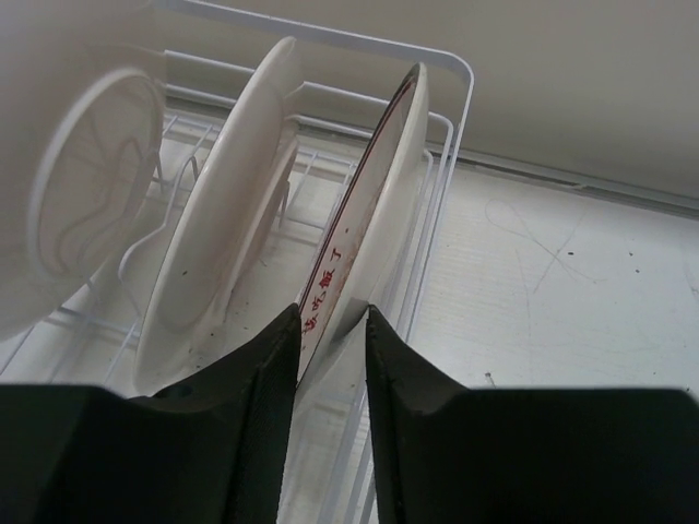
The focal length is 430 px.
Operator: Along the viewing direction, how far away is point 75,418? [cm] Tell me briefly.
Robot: Point 75,418 appears at a camera distance of 3.3 centimetres.
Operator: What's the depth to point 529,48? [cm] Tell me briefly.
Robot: Seen from the camera, point 529,48 lies at a depth of 28.1 centimetres.
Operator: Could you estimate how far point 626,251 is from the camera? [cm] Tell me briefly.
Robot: Relative to the camera, point 626,251 sits at a depth of 32.3 centimetres.
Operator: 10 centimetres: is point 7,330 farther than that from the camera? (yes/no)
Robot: yes
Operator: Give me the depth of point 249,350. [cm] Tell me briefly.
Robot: The distance between the lens and point 249,350 is 10.1 centimetres.
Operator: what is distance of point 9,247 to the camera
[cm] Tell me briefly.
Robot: From the lens, point 9,247 is about 16.2 centimetres away.
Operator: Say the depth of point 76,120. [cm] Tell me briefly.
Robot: From the viewpoint of this photo, point 76,120 is 16.7 centimetres away.
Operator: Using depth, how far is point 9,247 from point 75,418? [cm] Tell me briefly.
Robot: The distance of point 9,247 from point 75,418 is about 17.1 centimetres.
